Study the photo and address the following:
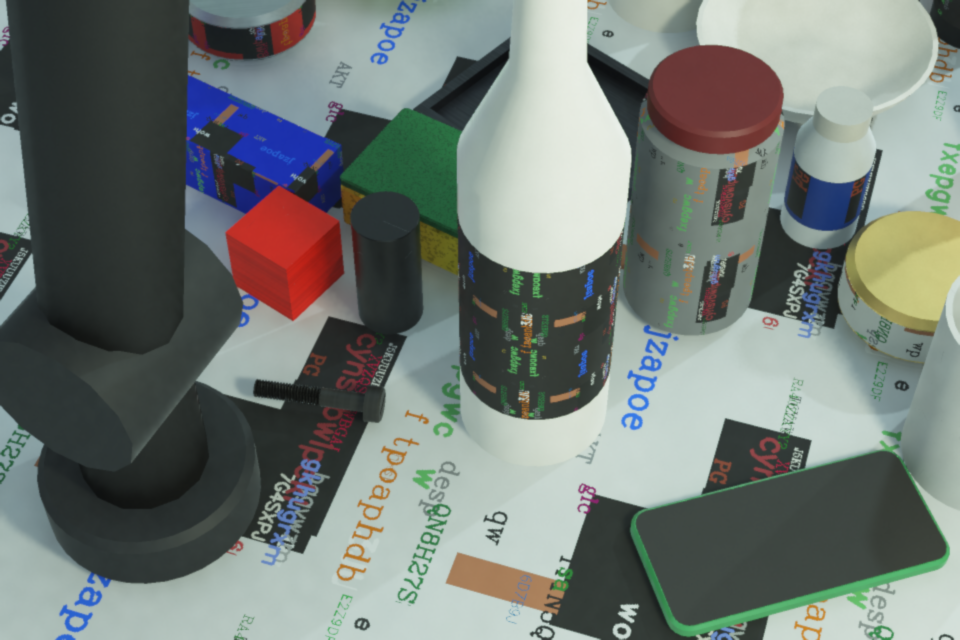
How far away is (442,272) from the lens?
93.7cm

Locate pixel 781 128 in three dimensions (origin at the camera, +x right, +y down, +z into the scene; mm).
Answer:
(146, -93, 819)

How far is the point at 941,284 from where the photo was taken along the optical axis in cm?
88.6

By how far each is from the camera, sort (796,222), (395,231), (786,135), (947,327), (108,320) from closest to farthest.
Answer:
1. (108,320)
2. (947,327)
3. (395,231)
4. (796,222)
5. (786,135)

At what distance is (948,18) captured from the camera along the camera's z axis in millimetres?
1045

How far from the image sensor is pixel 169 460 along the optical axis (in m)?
0.776

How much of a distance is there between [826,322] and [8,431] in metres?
0.437

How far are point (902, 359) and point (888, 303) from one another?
3.5 cm

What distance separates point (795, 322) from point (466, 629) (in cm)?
25.8

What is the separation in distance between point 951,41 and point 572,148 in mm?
450

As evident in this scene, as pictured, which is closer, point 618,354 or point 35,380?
point 35,380

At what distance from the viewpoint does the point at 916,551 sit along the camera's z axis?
0.814 metres

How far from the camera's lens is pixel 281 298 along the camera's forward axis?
0.906 meters

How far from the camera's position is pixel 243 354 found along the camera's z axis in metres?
0.901

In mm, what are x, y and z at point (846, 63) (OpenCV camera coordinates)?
(226, -158, 1040)

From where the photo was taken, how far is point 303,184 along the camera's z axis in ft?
3.037

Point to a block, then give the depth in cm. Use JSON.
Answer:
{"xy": [285, 252], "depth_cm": 88.9}

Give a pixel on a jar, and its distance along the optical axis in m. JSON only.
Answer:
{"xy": [701, 188], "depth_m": 0.814}
